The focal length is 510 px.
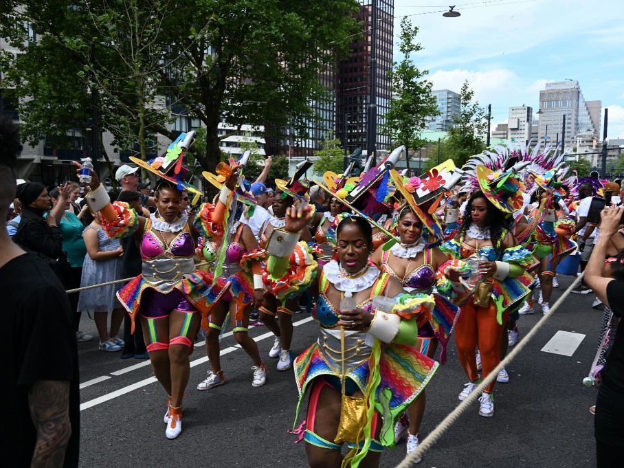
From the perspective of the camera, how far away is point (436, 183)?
4724mm

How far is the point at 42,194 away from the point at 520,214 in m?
4.95

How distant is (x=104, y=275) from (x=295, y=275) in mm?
3309

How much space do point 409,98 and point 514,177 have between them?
39.9ft

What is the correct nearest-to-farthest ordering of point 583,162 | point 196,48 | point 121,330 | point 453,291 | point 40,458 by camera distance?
1. point 40,458
2. point 453,291
3. point 121,330
4. point 196,48
5. point 583,162

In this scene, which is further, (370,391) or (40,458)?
(370,391)

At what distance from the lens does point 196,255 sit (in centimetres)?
489

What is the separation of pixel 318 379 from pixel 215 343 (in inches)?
95.2

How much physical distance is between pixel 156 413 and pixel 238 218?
2.20 metres

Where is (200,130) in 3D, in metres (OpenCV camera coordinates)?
(-7.18, -6.68, 33.18)

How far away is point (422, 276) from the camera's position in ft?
14.1

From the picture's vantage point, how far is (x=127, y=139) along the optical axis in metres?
11.4

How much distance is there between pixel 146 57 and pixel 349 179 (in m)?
10.2

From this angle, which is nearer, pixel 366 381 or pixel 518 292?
pixel 366 381

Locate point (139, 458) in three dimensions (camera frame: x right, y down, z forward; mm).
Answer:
(-1304, 1692, 3904)

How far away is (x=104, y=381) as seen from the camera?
5404 mm

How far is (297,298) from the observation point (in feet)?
19.9

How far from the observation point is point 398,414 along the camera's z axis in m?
2.94

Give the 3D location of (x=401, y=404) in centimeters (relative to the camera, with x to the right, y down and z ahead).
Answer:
(52, 98, 296)

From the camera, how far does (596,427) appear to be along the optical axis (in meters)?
2.66

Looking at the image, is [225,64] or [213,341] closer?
[213,341]

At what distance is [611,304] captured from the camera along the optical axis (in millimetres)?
2542

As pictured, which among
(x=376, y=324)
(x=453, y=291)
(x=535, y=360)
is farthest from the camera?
(x=535, y=360)
